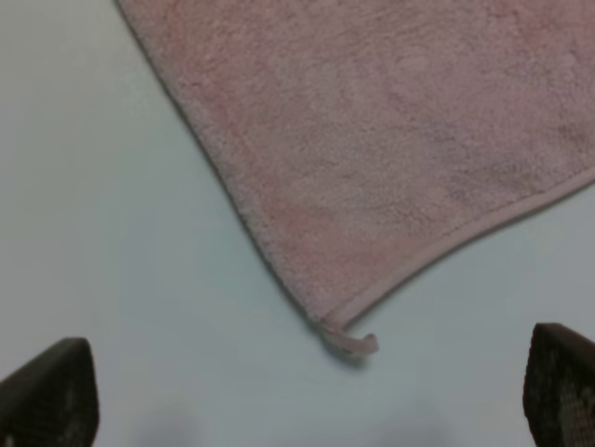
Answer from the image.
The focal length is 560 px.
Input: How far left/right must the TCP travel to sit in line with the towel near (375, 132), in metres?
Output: right by 0.025 metres
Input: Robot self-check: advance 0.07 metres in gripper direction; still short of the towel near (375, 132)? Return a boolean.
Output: true
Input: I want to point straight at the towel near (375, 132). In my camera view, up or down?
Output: up
